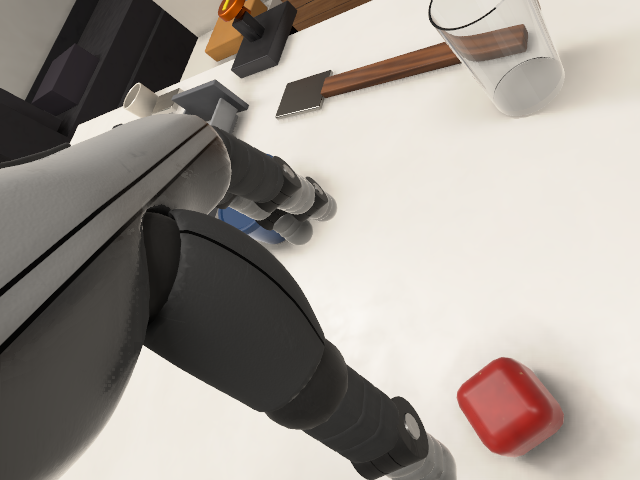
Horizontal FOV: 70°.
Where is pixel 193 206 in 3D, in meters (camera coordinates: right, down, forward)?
(-0.029, -0.008, 0.106)

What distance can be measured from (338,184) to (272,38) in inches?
13.22

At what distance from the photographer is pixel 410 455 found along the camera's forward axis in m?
0.12

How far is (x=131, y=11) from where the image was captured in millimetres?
2603

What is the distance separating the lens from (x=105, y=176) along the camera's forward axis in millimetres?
80

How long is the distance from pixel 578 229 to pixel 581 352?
0.294 ft

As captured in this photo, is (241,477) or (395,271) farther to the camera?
(241,477)

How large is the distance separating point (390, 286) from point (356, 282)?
4.1 centimetres

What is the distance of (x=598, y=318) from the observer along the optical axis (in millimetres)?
305

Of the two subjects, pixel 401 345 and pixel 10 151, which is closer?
pixel 401 345

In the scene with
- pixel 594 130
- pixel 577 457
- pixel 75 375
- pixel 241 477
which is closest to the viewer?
pixel 75 375

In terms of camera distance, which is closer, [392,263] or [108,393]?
[108,393]

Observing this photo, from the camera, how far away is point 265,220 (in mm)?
208

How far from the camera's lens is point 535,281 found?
13.43 inches

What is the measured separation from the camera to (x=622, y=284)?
0.30 meters

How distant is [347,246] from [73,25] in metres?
3.60

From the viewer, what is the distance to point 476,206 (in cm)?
39.8

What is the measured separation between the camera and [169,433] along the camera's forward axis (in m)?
0.56

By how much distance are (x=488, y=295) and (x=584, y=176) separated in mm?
115

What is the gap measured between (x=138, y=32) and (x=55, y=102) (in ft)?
2.01

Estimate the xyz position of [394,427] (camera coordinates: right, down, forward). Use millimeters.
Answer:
(19, 48, 116)

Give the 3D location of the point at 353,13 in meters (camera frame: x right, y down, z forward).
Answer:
(0.047, -0.319, 0.644)

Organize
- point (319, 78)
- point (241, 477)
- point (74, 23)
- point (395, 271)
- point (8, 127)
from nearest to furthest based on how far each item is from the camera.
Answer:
1. point (395, 271)
2. point (241, 477)
3. point (319, 78)
4. point (8, 127)
5. point (74, 23)
